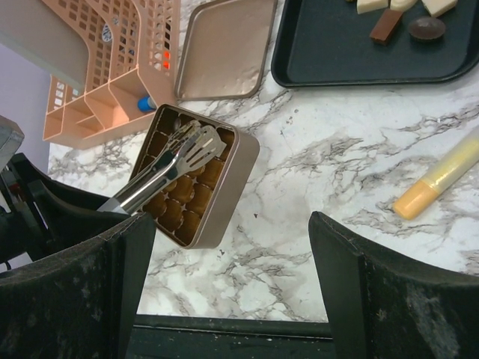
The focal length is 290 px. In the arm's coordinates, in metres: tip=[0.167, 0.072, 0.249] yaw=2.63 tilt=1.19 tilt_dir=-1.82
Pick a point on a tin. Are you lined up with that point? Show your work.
Tin: at (224, 197)
Going straight down, the gripper lands at: (352, 237)
Offset right in the image ≈ -0.156 m
Offset up in the image ≈ 0.061 m
Image right, in the arm's axes = (cos(yaw), sin(yaw)) = (cos(2.63), sin(2.63)) = (-0.872, 0.490)
Image up, in the arm's axes = (-sin(yaw), cos(yaw)) = (-0.490, -0.872)
Move = offset right · image right + offset up · image up = -0.156 · (-0.872, 0.490) + 0.061 · (-0.490, -0.872) = (0.106, -0.130) m
New position = tip + move = (0.167, 0.072) + (0.106, -0.130) = (0.273, -0.058) m
Distance to move = √(0.106² + (-0.130)²) = 0.168 m
Lined up (within 0.02 m)? 0.168 ≥ 0.02, so no
